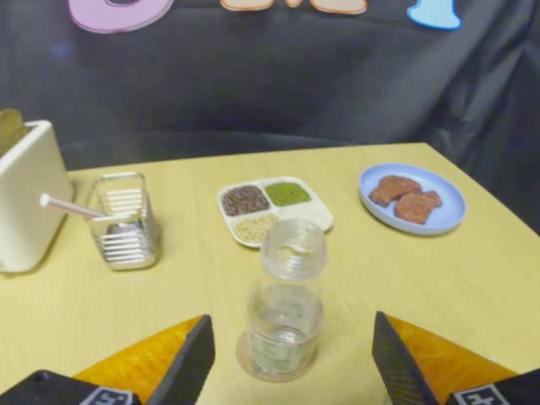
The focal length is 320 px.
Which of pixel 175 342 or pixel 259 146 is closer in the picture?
pixel 175 342

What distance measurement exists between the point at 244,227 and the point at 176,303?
0.507ft

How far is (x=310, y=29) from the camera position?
631mm

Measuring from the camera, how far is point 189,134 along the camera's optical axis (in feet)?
2.392

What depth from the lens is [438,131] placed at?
84.8 centimetres

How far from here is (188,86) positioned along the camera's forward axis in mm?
661

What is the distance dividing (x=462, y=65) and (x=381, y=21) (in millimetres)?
310

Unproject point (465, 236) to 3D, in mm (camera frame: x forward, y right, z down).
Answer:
(451, 312, 65)

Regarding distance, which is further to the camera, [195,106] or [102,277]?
[195,106]

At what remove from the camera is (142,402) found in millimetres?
75

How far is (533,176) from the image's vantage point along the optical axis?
0.816 meters

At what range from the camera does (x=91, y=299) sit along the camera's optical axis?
328 millimetres

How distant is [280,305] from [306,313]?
0.068 ft

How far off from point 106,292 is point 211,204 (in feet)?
0.741

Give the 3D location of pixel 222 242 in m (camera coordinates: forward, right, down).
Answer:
(0.431, -0.065, 0.062)

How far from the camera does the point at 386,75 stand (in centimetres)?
73.0

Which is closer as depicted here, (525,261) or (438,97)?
(525,261)

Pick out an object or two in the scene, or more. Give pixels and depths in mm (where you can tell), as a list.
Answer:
- clear plastic bottle [285, 299]
- metal rack [123, 222]: 340 mm
- cream toaster [4, 198]
- wooden table [512, 284]: 358 mm
- round coaster [246, 361]: 288 mm
